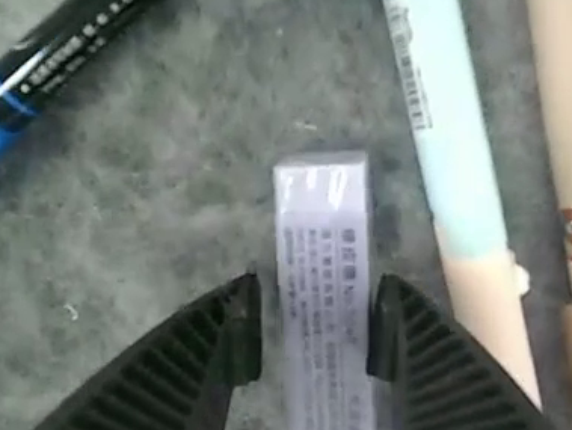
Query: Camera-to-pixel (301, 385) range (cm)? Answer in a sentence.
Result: The camera is 12.8 cm from pixel (301, 385).
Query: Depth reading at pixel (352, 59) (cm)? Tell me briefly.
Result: Roughly 12.2 cm.
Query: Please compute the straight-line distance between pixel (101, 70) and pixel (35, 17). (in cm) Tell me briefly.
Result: About 1.5 cm apart.
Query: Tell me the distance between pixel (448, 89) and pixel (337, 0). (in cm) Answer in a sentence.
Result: They're about 2.6 cm apart.
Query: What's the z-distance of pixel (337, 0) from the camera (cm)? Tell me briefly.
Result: Close to 12.0 cm.
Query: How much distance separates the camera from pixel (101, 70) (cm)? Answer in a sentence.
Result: It's about 12.5 cm away.
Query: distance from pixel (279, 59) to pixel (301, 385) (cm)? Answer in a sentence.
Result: It comes to 6.0 cm.
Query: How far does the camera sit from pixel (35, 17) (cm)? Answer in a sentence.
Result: I'd estimate 12.3 cm.
